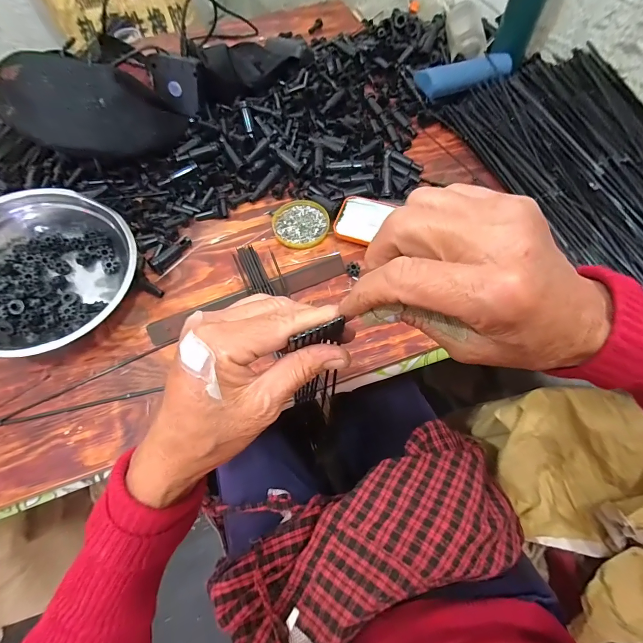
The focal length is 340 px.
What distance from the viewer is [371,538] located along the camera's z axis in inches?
15.01

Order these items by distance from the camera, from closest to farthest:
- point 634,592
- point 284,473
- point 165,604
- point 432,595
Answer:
1. point 432,595
2. point 284,473
3. point 634,592
4. point 165,604

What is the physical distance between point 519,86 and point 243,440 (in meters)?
0.70

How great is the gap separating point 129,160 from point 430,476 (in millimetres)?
648

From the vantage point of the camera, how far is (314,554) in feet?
1.28

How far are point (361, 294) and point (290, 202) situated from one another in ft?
1.30

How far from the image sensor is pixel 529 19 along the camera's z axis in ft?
1.90

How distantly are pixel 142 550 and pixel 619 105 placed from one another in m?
0.79

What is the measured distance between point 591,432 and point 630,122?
0.49 metres

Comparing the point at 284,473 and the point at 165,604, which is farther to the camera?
the point at 165,604

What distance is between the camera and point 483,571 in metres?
0.38

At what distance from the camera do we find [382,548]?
1.213ft

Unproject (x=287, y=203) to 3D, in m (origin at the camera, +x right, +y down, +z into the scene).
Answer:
(-0.053, -0.184, 0.524)

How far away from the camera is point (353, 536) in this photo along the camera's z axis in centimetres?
38.8

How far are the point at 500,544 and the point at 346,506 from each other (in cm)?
18.9

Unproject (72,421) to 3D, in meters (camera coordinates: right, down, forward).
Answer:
(-0.288, 0.116, 0.389)

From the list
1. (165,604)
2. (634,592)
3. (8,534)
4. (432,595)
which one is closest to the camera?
(432,595)

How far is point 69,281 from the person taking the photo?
45.7cm

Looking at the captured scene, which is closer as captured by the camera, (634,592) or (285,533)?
(285,533)

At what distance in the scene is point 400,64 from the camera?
0.67 metres

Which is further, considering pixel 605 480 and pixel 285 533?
pixel 605 480

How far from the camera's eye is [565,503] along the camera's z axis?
1.963 ft

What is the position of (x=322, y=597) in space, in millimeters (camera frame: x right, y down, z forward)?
(1, 296, 361)
